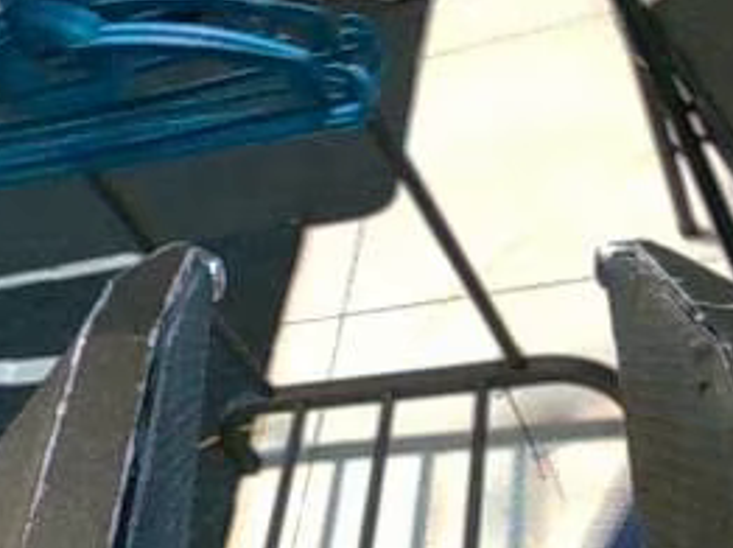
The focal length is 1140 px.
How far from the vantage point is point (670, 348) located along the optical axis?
0.314 ft

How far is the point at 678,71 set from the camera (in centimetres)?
104.5

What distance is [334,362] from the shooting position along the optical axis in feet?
4.796

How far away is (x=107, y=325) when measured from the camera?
3.58 inches

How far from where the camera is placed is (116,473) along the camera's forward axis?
76 mm

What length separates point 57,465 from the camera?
0.253 feet

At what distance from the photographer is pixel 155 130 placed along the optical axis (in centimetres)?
66.9

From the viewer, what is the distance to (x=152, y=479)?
0.080 metres

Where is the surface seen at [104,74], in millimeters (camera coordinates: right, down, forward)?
(-151, -115, 647)

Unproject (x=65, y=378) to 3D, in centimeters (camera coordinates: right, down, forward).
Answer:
(-2.3, 0.8, 8.6)

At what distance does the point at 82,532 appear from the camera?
72mm
